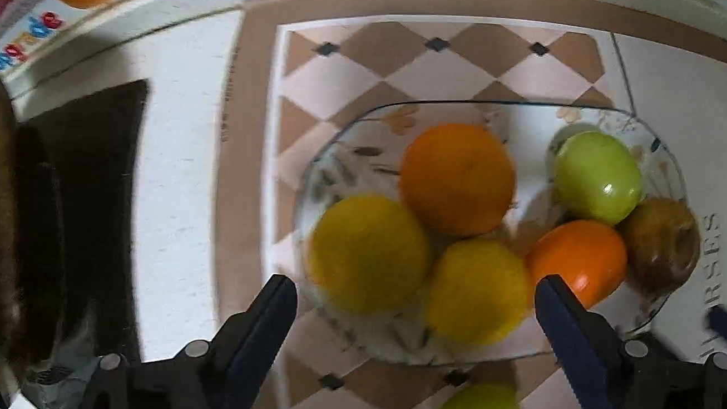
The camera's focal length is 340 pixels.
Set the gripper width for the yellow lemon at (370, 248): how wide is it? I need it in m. 0.058 m.
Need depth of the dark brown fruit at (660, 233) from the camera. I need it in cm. 16.0 cm.
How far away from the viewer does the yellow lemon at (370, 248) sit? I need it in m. 0.149 m.
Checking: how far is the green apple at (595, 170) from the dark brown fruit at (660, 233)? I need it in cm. 5.7 cm.
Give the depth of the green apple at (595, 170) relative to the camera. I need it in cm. 17.3 cm.
